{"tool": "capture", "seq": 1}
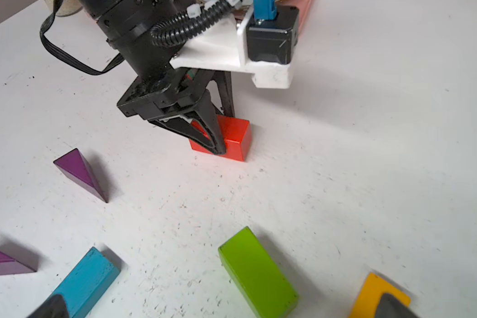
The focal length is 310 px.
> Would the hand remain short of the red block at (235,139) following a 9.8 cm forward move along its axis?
Yes
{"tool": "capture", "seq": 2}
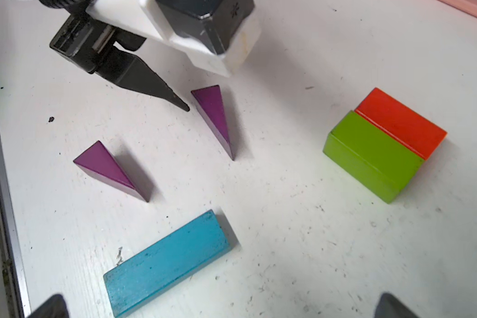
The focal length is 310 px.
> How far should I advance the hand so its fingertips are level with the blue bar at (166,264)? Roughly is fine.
Around 9 cm forward.
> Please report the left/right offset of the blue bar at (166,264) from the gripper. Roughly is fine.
Estimate: 4 cm left.
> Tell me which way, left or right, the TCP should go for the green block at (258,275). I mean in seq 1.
Right.
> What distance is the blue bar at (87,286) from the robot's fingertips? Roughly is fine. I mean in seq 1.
Around 20 cm, I'd say.
